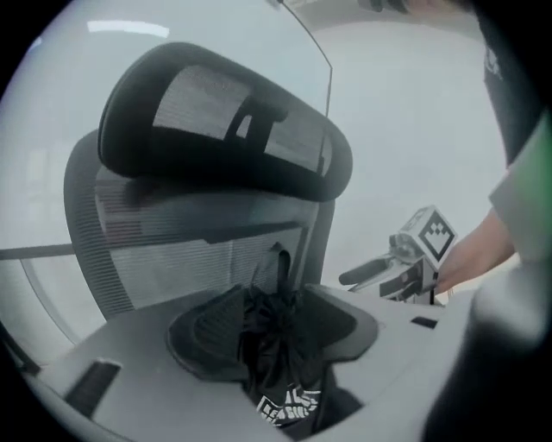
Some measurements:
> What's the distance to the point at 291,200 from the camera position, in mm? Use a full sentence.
Looking through the camera, the point at 291,200 is about 290 mm away.
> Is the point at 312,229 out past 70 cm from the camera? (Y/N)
N
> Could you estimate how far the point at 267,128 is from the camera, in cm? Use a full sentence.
The point at 267,128 has a depth from the camera of 17.9 cm.
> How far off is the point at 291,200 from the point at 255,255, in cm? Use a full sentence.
A straight line from the point at 255,255 to the point at 291,200 would be 14.2 cm long.
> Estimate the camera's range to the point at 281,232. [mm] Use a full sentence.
In this image, the depth of the point at 281,232 is roughly 282 mm.
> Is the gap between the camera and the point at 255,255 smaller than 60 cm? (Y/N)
Y
